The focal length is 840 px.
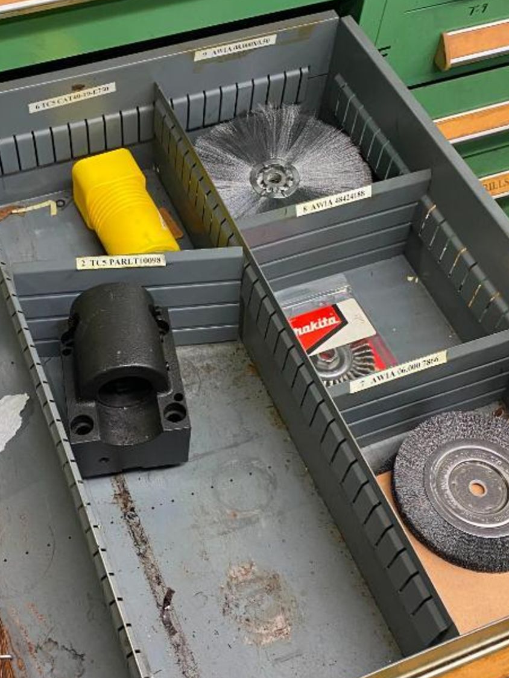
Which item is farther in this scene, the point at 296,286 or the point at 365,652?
the point at 296,286

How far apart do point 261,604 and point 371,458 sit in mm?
285

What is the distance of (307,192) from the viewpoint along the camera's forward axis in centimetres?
131

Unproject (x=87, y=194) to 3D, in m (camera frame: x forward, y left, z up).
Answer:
(1.26, 0.26, 0.22)

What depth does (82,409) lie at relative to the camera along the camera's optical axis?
105cm

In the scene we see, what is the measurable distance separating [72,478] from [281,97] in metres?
0.78

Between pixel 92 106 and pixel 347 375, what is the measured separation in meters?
0.57

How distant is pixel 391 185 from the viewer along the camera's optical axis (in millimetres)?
1237

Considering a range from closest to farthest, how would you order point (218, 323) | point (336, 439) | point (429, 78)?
1. point (336, 439)
2. point (218, 323)
3. point (429, 78)

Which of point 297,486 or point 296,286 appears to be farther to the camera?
point 296,286

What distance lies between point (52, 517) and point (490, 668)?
0.55 m

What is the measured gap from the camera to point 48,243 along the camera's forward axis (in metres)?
1.31

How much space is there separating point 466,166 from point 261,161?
0.33 meters

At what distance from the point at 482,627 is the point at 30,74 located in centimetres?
100

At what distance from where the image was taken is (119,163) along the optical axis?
4.23 feet

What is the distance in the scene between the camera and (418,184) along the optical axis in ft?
4.12

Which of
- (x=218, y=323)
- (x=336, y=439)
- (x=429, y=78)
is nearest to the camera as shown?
(x=336, y=439)

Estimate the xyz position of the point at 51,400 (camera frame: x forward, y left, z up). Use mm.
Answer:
(981, 242, -73)

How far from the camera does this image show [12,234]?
51.4 inches

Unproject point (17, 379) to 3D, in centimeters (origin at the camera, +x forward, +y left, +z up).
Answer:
(117, 34, -6)

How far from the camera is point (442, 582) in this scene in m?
1.10

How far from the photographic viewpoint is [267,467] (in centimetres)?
115
